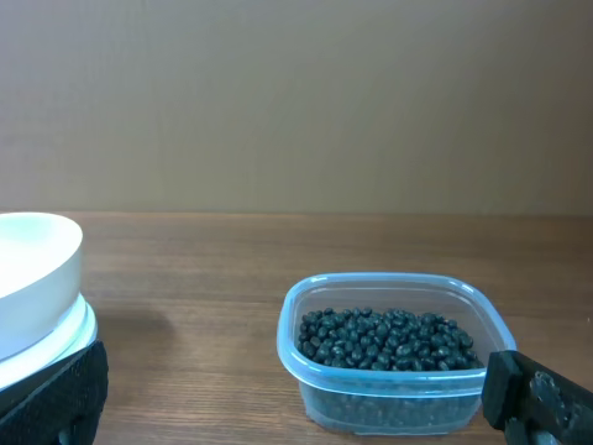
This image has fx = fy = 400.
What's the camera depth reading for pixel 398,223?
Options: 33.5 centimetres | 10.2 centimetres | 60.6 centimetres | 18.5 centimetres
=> 60.6 centimetres
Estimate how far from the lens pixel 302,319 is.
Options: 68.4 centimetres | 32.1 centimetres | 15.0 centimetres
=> 32.1 centimetres
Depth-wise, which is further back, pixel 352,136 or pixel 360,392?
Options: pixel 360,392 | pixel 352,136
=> pixel 352,136
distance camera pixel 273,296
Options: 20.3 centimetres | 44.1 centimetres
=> 44.1 centimetres
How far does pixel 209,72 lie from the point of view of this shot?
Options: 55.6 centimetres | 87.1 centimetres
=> 55.6 centimetres
